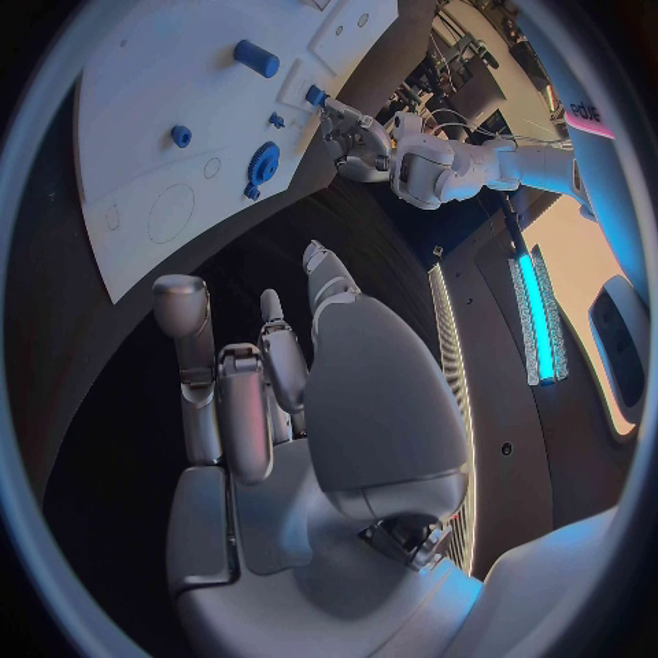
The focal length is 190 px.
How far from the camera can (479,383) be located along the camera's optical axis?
109.5 cm

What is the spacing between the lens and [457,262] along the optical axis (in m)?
1.992

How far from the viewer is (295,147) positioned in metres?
0.284

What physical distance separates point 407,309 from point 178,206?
1.607 metres

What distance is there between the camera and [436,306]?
1.983 metres

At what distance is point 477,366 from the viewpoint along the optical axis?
1.173 meters

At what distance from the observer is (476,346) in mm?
1265

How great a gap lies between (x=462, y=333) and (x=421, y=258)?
112.9 centimetres

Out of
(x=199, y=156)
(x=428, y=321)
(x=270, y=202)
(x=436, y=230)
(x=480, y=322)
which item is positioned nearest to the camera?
(x=199, y=156)

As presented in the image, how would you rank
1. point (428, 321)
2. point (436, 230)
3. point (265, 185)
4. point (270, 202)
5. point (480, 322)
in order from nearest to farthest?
point (265, 185) → point (270, 202) → point (480, 322) → point (428, 321) → point (436, 230)

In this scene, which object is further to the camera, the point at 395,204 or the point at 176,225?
the point at 395,204

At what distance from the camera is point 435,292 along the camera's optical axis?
2.086 m

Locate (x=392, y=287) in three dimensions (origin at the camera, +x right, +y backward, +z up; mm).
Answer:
(579, -1479, 281)

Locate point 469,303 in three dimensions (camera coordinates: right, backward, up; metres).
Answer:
(1.494, -1.547, 0.207)

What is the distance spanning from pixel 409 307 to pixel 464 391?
28.72 inches

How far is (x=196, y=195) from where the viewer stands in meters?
0.165

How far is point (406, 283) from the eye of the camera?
1.702 metres

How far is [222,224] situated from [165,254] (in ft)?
0.400

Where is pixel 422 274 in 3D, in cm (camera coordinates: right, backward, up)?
(128.6, -216.5, 56.2)

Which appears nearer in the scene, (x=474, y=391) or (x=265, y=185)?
(x=265, y=185)

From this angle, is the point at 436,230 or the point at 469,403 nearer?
the point at 469,403

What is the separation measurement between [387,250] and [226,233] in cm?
171.9

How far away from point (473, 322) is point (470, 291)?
37.7cm
